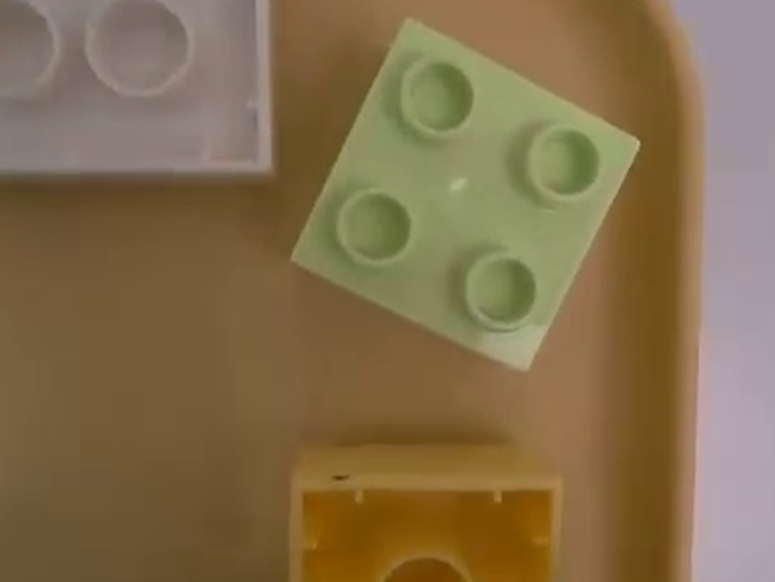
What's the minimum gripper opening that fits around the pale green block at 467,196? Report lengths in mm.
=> 32 millimeters
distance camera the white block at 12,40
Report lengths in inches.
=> 3.7 inches
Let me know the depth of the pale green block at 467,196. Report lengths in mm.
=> 91 millimeters
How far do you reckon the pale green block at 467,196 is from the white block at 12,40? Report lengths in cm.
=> 6.0 centimeters
